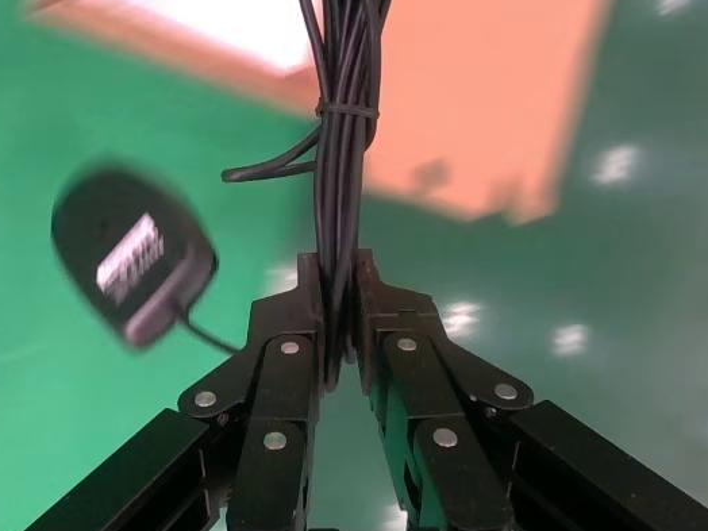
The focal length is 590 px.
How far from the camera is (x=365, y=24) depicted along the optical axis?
128 millimetres

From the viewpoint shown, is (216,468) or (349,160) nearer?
(216,468)

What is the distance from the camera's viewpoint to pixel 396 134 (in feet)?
1.298

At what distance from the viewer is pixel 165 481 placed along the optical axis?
8.3cm

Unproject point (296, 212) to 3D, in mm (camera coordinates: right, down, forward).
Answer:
(-42, -38, 424)

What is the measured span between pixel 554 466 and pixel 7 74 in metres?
0.314

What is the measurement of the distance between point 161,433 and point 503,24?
0.406 metres

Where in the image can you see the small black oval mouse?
(133, 256)

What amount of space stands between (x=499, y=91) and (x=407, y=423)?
38.4cm

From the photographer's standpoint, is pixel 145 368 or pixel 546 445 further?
pixel 145 368

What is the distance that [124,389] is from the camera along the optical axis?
36.6cm

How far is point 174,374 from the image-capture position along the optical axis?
38.8 centimetres

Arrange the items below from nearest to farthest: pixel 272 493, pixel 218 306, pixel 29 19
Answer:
pixel 272 493 < pixel 29 19 < pixel 218 306

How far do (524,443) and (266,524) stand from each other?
44 mm

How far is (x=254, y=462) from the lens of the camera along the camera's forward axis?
8.4cm

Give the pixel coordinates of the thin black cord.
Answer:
[343,56]

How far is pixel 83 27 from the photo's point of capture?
12.05 inches

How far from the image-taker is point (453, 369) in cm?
11.0

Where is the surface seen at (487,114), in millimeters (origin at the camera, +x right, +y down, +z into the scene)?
(94, -109, 435)
